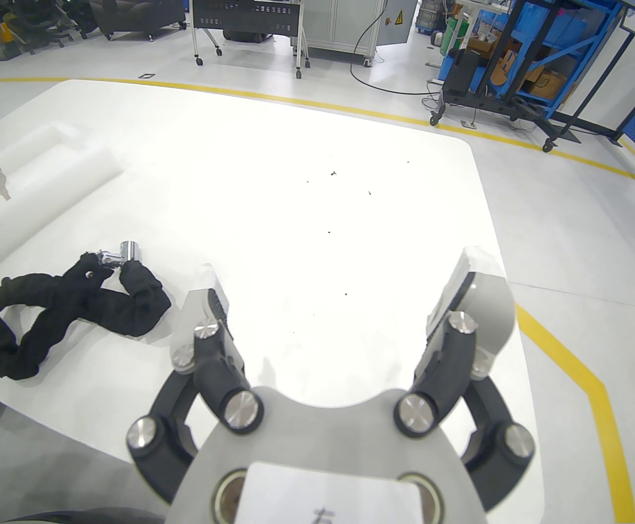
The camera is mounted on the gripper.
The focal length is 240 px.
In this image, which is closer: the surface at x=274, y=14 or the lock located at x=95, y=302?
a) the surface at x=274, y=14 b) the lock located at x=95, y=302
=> b
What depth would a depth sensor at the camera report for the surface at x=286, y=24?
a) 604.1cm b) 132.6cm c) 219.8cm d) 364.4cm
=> c
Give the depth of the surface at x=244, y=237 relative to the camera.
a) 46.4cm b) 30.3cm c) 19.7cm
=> b
